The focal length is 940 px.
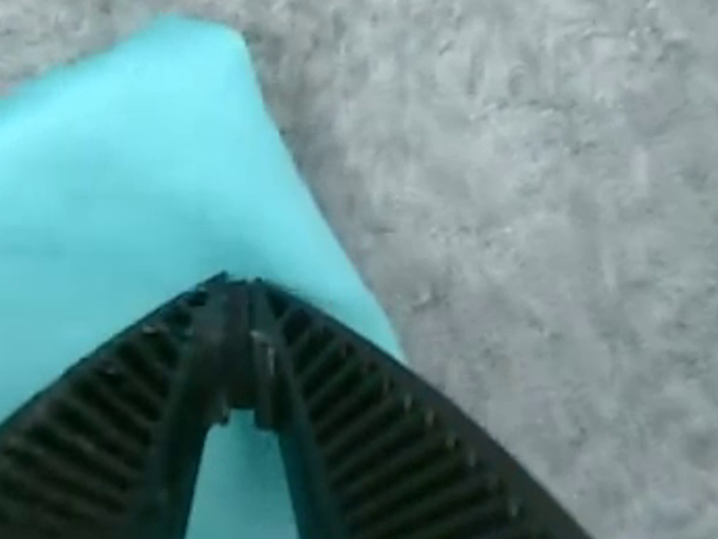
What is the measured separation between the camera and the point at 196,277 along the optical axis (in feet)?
0.431

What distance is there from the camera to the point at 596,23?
0.132 metres

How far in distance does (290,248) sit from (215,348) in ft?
0.067

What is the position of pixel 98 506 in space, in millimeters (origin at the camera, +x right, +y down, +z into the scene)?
(-25, 22, 91)

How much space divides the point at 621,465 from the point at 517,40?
7.4 cm

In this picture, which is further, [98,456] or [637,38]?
[637,38]

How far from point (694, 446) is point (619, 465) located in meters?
0.013

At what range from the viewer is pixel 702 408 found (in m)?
0.159

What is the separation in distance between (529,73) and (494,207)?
0.020m

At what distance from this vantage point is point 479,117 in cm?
13.5

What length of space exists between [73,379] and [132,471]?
0.016m

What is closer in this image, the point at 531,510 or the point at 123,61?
the point at 531,510

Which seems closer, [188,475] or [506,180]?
[188,475]

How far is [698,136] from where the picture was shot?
14.1 centimetres

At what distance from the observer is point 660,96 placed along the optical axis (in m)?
0.138

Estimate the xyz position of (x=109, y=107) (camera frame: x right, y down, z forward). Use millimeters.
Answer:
(-32, -21, 120)

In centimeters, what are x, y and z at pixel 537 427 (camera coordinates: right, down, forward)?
(2.9, 2.5, 15.7)

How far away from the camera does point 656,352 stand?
0.154 m

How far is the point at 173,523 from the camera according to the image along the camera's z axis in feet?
0.341

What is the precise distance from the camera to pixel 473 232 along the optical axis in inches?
5.59
